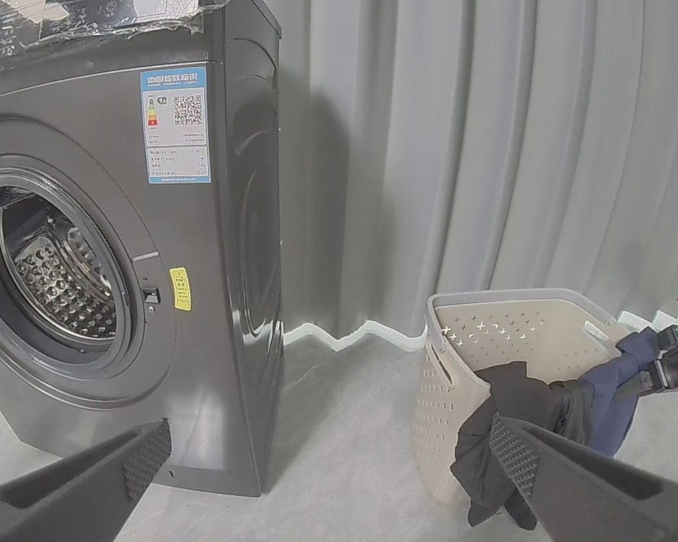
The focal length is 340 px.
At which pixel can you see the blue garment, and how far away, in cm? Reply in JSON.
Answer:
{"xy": [617, 425], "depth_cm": 46.1}

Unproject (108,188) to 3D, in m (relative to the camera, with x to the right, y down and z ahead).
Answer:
(-0.249, -0.088, 0.316)

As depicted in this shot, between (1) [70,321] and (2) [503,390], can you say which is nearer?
(2) [503,390]

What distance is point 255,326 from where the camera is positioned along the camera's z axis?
51.1cm

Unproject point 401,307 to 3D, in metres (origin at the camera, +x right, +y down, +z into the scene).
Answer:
(0.195, 0.115, 1.060)

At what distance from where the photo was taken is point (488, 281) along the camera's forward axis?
1007mm

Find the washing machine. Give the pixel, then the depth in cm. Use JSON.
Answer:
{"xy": [126, 210], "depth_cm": 32.8}

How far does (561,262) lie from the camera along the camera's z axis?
1.044 meters

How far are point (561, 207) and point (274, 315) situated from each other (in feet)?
2.916

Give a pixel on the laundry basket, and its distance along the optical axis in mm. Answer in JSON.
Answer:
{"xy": [482, 329], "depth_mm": 693}

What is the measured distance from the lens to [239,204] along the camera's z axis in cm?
38.7

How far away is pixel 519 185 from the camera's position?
94.1cm

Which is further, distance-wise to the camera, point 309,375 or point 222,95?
point 309,375

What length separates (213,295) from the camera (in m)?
0.370

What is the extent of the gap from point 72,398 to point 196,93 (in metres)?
0.540

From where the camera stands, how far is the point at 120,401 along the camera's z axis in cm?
46.6

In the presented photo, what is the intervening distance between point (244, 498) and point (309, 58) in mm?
1014

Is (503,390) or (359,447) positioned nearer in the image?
(503,390)

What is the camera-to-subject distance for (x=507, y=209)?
0.925 metres

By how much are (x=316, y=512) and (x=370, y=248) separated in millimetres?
689
